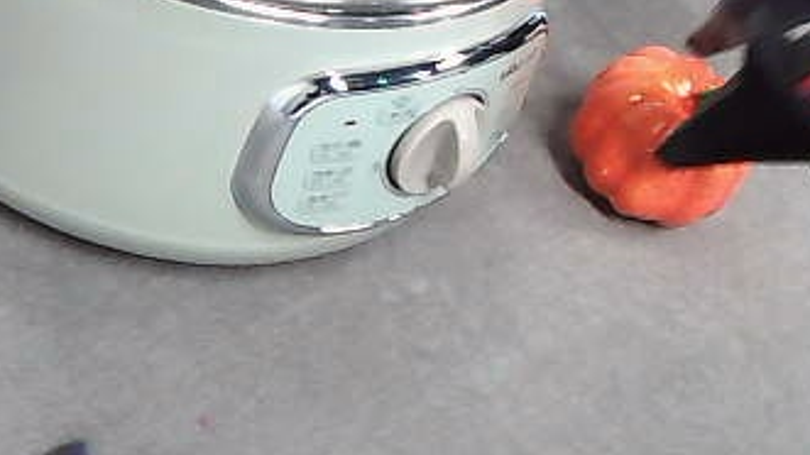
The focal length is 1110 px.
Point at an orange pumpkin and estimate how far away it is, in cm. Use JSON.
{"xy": [649, 89], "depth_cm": 47.9}
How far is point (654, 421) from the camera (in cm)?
43.9
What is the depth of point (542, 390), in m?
0.431
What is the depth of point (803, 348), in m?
0.492
